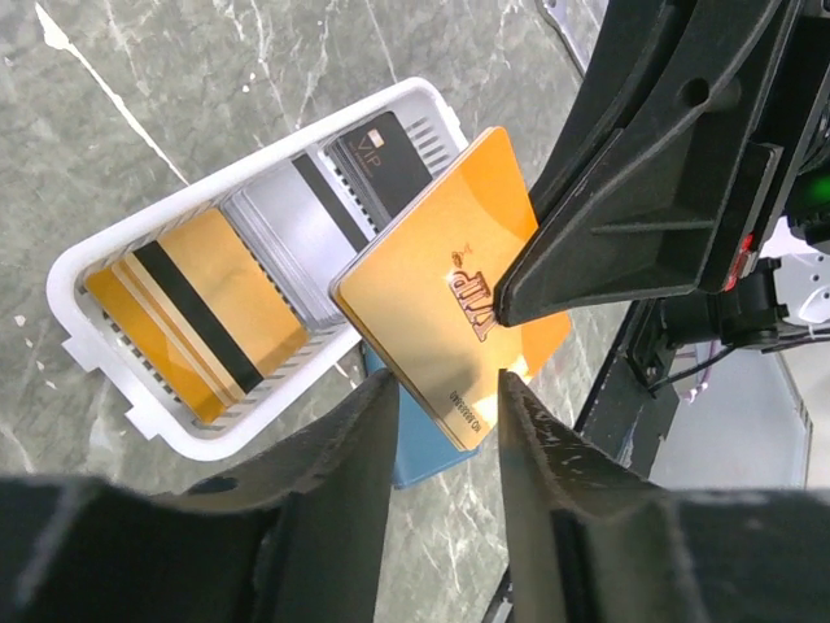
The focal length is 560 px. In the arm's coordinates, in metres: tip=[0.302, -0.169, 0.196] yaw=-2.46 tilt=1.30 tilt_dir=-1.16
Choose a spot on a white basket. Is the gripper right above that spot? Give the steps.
White basket: pixel (99, 347)
Where the gripper would land: (447, 380)
Error right in the image ≈ -0.057 m
Error up in the image ≈ 0.024 m
Image right, in the arm's axes = (cos(yaw), sin(yaw)) = (cos(-2.46), sin(-2.46)) = (-0.777, -0.630)
Image up, in the arm's axes = (-sin(yaw), cos(yaw)) = (0.630, -0.777)
Move = error right * image right + error up * image up = -0.057 * (-0.777, -0.630) + 0.024 * (0.630, -0.777) = (0.059, 0.017) m
Target = tip + move = (0.302, -0.169) + (0.059, 0.017) = (0.361, -0.152) m
Distance to move = sqrt(0.059^2 + 0.017^2) = 0.061 m
Lined up (within 0.02 m)? 0.061 >= 0.02, so no
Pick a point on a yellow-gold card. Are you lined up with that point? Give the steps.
Yellow-gold card: pixel (413, 288)
Where the gripper would land: (447, 380)
Error right in the image ≈ -0.024 m
Error up in the image ≈ 0.016 m
Image right, in the arm's axes = (cos(yaw), sin(yaw)) = (cos(-2.46), sin(-2.46)) = (-0.777, -0.630)
Image up, in the arm's axes = (-sin(yaw), cos(yaw)) = (0.630, -0.777)
Move = error right * image right + error up * image up = -0.024 * (-0.777, -0.630) + 0.016 * (0.630, -0.777) = (0.029, 0.003) m
Target = tip + move = (0.302, -0.169) + (0.029, 0.003) = (0.331, -0.166) m
Distance to move = sqrt(0.029^2 + 0.003^2) = 0.029 m
Lined up (within 0.02 m)? 0.029 >= 0.02, so no
